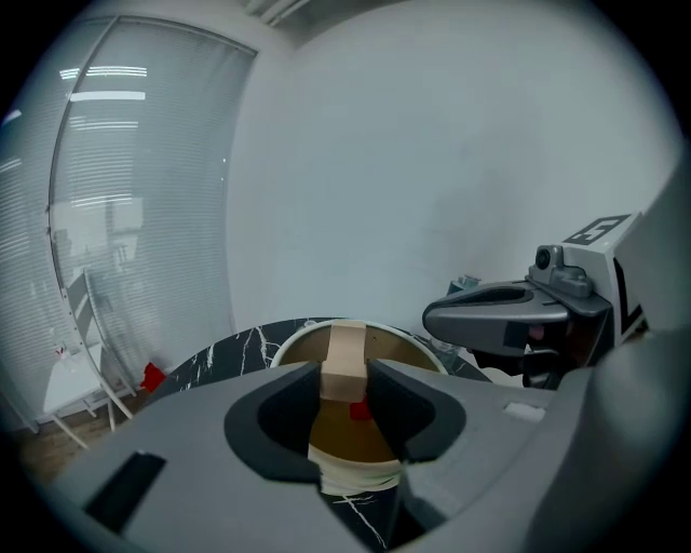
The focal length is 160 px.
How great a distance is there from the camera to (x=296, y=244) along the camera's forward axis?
81.3 centimetres

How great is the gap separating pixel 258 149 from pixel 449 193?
3.539 ft

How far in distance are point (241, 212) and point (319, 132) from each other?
0.683 m

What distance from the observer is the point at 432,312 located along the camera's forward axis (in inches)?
4.61

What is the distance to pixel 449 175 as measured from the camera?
447 mm

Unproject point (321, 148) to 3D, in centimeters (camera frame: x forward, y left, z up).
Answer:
(65.4, 11.5, 61.1)

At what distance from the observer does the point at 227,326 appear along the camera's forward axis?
3.571 feet

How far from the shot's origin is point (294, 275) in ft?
2.793

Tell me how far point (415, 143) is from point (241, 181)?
102.3 cm

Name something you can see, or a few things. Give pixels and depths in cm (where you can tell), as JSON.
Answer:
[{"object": "tan wooden block", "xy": [347, 349]}, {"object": "small red block", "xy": [360, 409]}, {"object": "round container", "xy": [403, 349], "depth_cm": 20.5}]

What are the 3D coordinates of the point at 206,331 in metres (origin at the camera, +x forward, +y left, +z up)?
(0.951, 1.014, -0.396)

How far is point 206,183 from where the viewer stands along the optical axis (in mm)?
724

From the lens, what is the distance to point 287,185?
0.768 metres

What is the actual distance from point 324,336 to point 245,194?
42.83 inches

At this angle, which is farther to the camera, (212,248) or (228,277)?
(228,277)

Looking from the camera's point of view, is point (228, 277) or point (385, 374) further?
point (228, 277)

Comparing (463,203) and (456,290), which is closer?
(456,290)

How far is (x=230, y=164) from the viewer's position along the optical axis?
776 mm
